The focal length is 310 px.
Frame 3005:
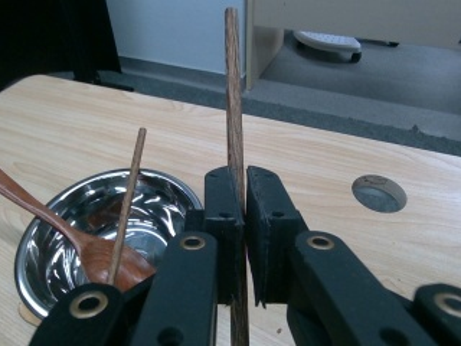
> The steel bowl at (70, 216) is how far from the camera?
Roughly 24.7 cm.
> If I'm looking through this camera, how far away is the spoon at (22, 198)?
Roughly 22.8 cm.
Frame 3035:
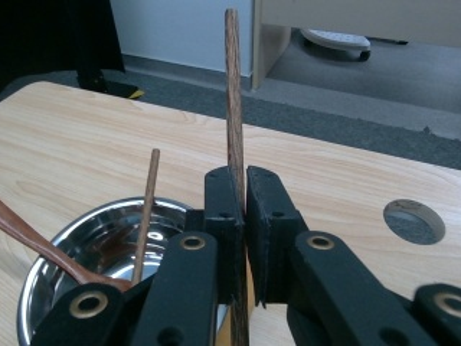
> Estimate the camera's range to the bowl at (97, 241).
Roughly 23.5 cm.
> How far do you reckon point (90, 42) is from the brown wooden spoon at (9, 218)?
Roughly 132.3 cm.
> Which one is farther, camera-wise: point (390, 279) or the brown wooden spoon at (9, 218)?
Point (390, 279).
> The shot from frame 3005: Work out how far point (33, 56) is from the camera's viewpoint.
Roughly 118.7 cm.
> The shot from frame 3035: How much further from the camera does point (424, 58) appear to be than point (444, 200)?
Roughly 143.0 cm.
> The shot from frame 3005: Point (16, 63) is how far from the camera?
Roughly 112.2 cm.
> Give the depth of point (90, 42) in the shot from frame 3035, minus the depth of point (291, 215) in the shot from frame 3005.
122.2 cm.
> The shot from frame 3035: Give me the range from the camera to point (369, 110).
Roughly 140.6 cm.
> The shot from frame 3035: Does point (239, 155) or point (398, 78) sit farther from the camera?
Point (398, 78).
